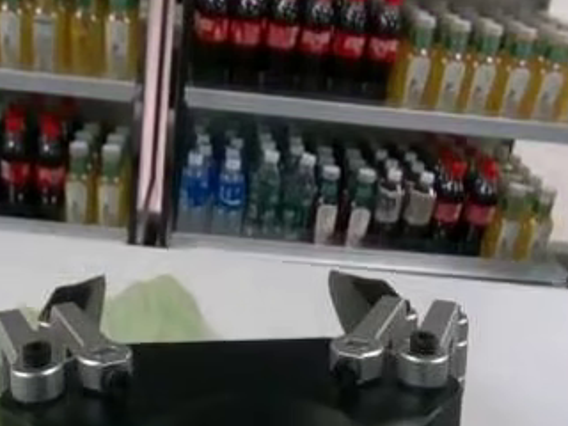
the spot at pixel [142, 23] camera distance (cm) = 104.7
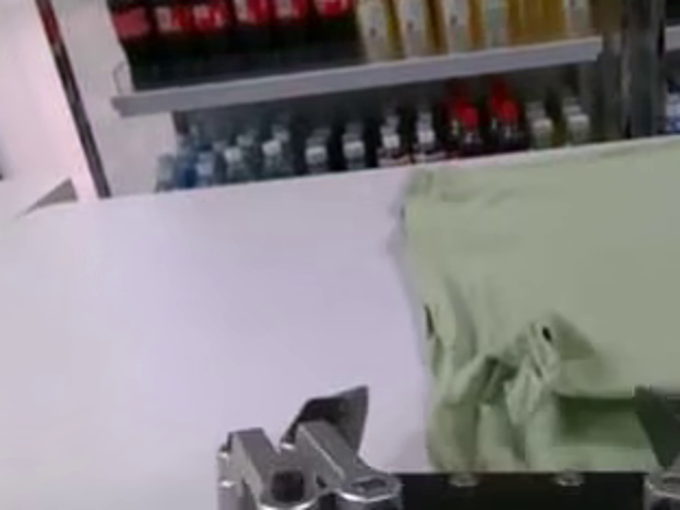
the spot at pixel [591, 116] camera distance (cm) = 134.9
